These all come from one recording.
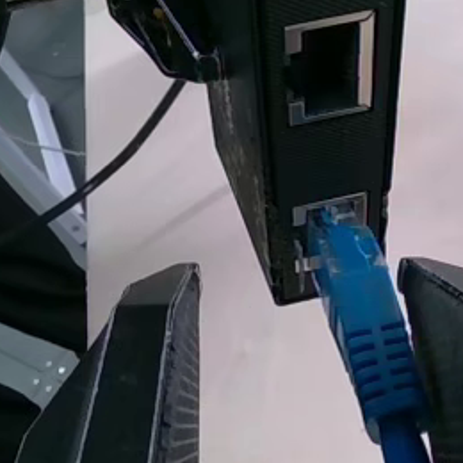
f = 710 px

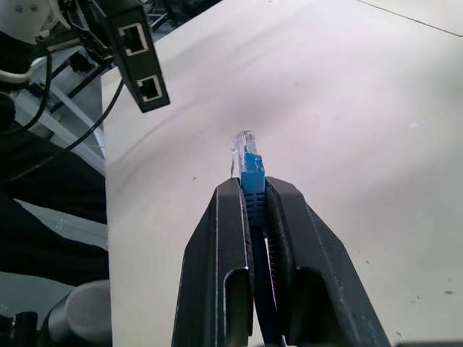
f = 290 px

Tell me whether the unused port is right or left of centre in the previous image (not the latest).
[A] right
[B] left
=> [A] right
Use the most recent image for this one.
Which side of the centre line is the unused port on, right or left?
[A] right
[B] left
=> [B] left
